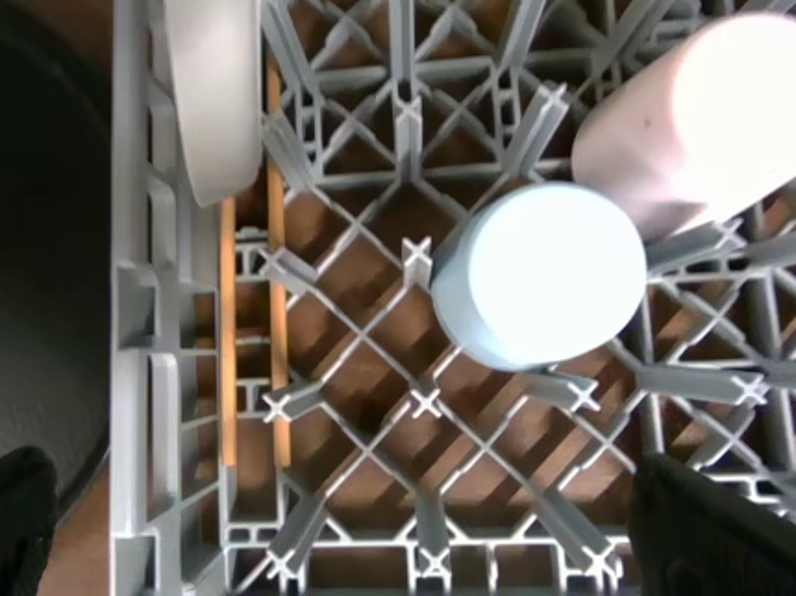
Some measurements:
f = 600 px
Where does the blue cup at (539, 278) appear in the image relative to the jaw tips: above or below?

above

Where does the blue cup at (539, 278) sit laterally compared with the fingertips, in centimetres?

right by 6.4 cm

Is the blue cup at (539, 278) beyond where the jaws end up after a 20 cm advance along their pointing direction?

nope

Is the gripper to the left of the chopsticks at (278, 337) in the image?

nope

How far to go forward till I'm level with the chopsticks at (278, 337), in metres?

0.180 m

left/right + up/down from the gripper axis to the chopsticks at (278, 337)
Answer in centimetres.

left by 3.1 cm, down by 8.5 cm

